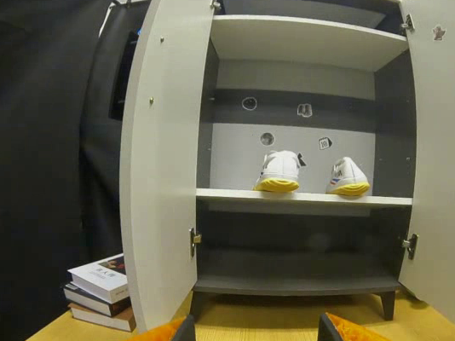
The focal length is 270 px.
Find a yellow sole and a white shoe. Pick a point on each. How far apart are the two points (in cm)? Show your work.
Yellow sole: pixel (272, 184), depth: about 43.9 cm
White shoe: pixel (348, 182), depth: about 46.2 cm
Difference in the image plane: about 13.4 cm
Depth difference = 46.2 - 43.9 = 2.3 cm
Straight-line distance = sqrt(difference in the image plane^2 + depth difference^2) = sqrt(13.4^2 + 2.3^2) = 13.6 cm
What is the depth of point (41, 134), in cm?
58.5
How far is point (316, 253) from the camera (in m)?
0.711
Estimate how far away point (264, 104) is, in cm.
69.3
